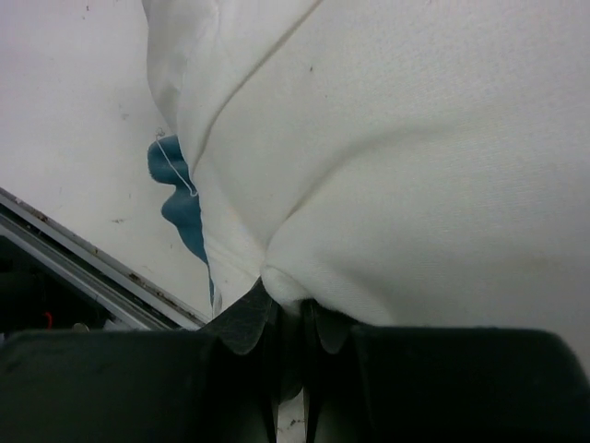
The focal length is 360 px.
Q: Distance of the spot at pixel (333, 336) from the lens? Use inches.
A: The depth is 2.9 inches.
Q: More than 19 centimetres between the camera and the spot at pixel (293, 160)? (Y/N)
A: N
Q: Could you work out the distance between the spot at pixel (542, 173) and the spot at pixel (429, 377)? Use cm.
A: Around 10.0 centimetres.
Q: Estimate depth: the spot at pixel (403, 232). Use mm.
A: 110 millimetres or so.
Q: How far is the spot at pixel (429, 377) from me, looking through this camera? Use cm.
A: I'd say 3.0 centimetres.
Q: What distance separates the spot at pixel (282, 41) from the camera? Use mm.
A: Around 140 millimetres.
